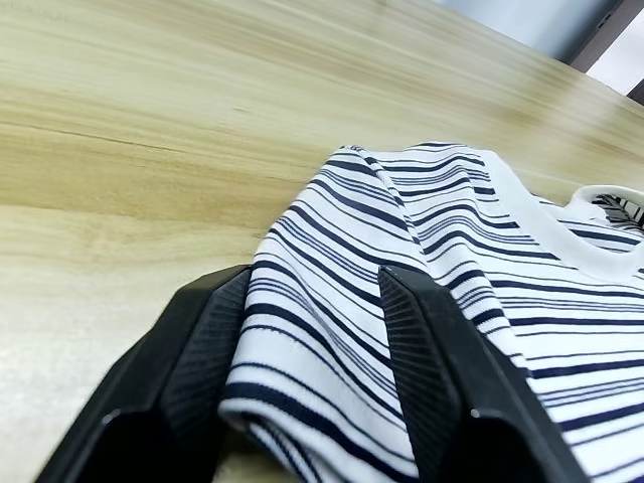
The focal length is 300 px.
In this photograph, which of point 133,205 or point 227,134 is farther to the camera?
point 227,134

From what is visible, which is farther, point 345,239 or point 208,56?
point 208,56

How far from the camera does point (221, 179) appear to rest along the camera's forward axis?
126 mm

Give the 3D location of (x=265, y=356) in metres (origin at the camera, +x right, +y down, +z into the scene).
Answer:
(-0.015, 0.025, 0.076)

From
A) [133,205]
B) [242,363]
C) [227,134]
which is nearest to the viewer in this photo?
[242,363]

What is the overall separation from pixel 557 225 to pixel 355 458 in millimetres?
177

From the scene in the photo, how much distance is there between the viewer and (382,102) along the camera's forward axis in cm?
23.3

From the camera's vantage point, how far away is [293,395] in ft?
0.236

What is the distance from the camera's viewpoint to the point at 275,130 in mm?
160

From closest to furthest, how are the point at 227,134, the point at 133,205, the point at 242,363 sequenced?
the point at 242,363, the point at 133,205, the point at 227,134

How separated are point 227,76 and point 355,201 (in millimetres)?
111

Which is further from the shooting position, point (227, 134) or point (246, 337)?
point (227, 134)

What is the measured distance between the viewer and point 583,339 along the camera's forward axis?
0.434 feet

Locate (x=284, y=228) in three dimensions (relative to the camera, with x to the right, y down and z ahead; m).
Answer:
(-0.016, -0.012, 0.120)

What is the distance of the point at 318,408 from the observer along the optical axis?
73mm

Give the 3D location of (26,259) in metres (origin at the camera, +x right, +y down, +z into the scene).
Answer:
(-0.080, 0.000, 0.082)

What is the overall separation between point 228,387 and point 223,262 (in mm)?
44

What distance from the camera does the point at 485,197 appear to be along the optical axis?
0.593ft

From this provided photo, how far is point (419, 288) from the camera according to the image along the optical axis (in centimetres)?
7.4

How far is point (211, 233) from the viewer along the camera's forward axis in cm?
10.8

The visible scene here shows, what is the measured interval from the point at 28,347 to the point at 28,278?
0.79 inches

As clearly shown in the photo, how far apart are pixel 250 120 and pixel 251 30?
0.122 meters

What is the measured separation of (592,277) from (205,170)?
205 millimetres
